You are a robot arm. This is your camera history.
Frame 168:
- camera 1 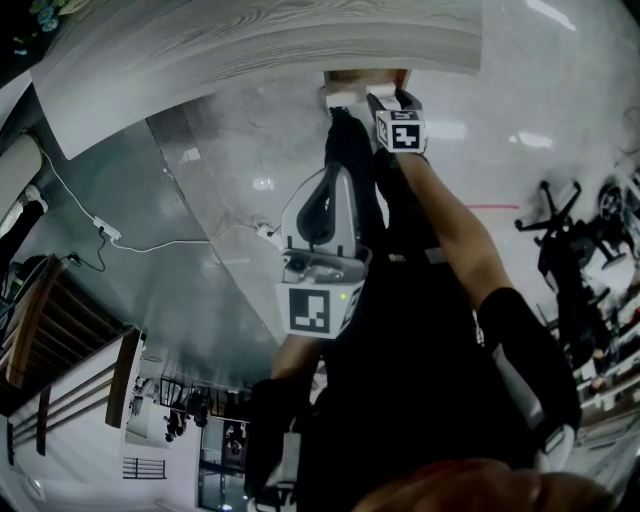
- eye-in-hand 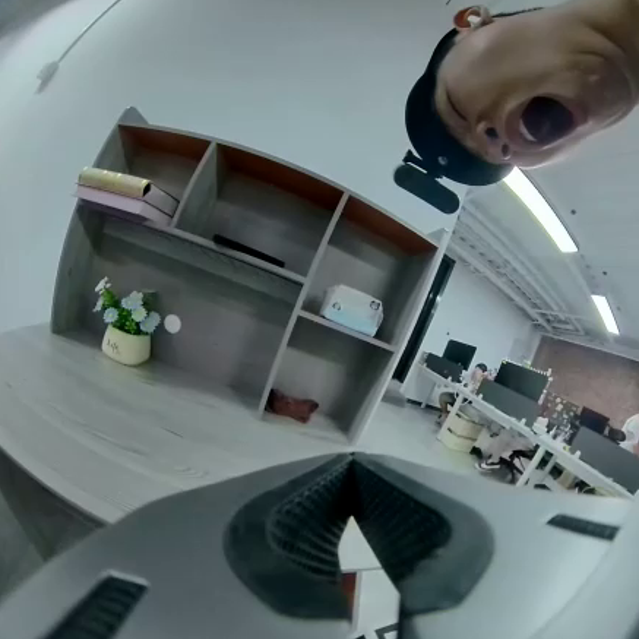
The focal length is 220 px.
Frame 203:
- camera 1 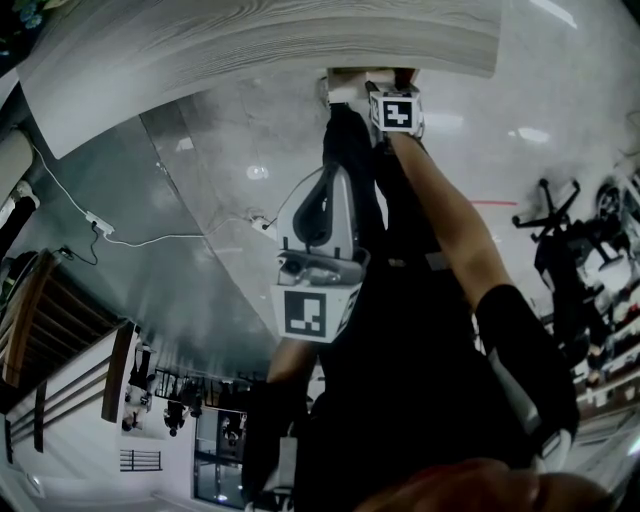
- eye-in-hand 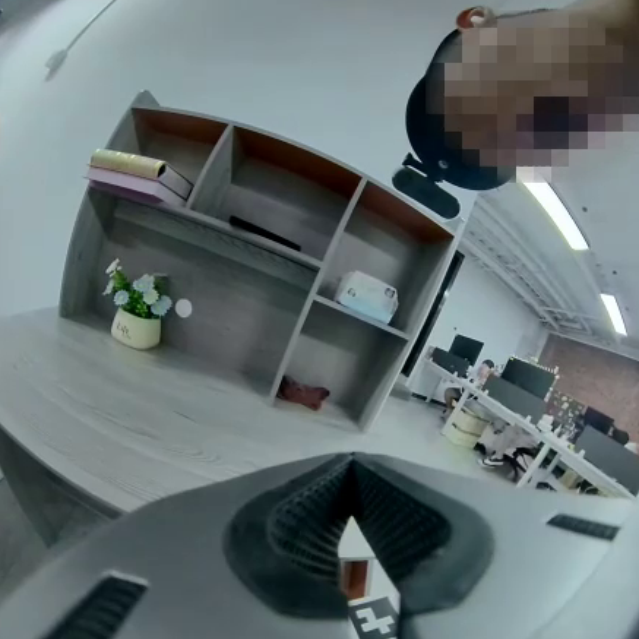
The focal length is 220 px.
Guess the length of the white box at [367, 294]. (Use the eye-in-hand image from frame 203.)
It measures roughly 14.4 cm.
